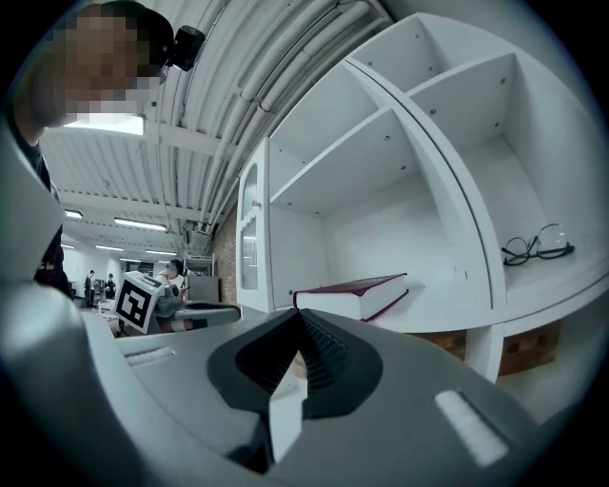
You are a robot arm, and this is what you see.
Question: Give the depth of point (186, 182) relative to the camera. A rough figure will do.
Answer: Somewhere near 1.90 m.

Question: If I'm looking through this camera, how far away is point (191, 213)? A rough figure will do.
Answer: That's 2.75 m.

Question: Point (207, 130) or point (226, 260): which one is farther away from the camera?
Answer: Farther: point (226, 260)

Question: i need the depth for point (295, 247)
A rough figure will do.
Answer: I'd say 0.45 m.

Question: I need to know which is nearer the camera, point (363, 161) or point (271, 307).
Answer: Point (363, 161), I think.

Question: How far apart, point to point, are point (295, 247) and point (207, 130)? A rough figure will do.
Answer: Around 1.79 m.

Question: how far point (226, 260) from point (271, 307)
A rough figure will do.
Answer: I get 2.09 m.

